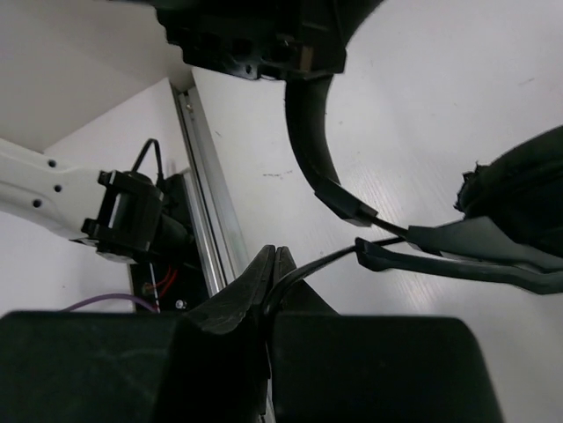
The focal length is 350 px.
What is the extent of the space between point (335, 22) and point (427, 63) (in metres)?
0.334

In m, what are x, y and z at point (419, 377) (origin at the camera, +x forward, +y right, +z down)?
(0.030, 0.011, 0.015)

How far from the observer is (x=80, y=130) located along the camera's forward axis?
60.0 centimetres

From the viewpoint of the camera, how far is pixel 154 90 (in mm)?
572

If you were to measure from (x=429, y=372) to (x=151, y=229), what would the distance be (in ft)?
1.178

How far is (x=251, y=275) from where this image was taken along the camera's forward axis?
0.106 m

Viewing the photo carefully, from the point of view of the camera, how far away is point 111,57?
1.688 feet

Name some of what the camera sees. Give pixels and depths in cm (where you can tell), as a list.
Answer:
- earcup (519, 185): 12.9 cm
- thin black cable (326, 260)
- headband (303, 132): 19.0 cm

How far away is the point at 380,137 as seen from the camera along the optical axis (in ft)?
1.367

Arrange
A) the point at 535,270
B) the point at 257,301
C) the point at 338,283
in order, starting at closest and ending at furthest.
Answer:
the point at 257,301
the point at 535,270
the point at 338,283

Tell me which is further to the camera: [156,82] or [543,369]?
[156,82]

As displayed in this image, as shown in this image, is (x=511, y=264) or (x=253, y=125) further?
(x=253, y=125)

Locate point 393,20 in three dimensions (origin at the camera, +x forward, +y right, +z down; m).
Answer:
(0.471, 0.144, -0.259)

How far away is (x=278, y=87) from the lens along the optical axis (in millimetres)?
497

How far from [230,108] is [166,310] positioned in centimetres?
29.4

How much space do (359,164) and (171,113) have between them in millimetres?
313

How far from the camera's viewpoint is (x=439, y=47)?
0.434 meters

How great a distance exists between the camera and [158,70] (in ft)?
1.832
